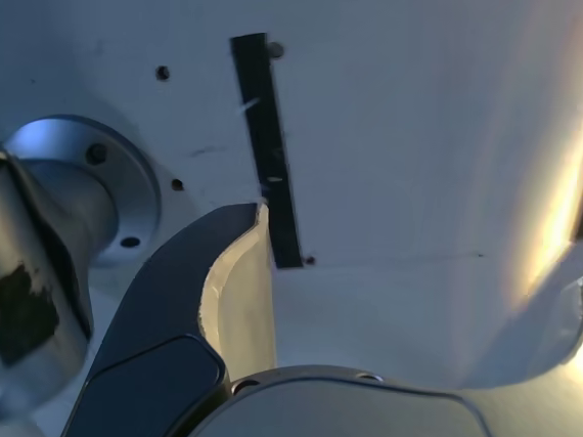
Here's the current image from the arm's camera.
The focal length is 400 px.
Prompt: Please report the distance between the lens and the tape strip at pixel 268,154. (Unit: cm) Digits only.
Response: 24.3

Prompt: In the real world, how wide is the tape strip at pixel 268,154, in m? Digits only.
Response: 0.018

